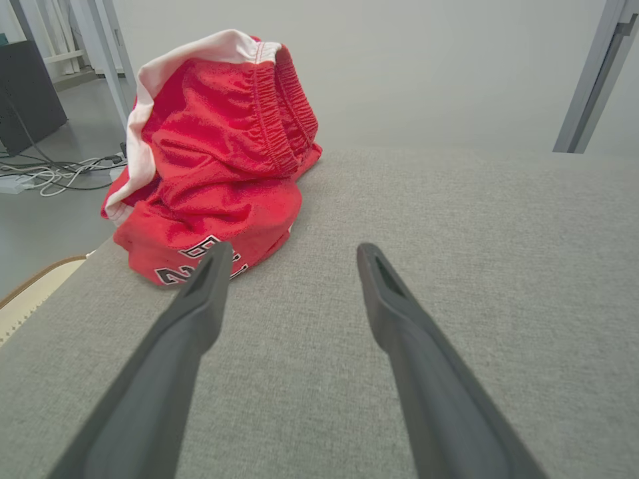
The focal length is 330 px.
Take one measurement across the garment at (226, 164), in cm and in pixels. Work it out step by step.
Real span ≈ 15.2 cm
Endpoints: (127, 139), (294, 182)
Span in the image = √((294 − 127)² + (182 − 139)²) = 172 px
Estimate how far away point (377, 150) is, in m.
0.438
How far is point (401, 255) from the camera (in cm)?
25.5
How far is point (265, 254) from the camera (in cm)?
25.4
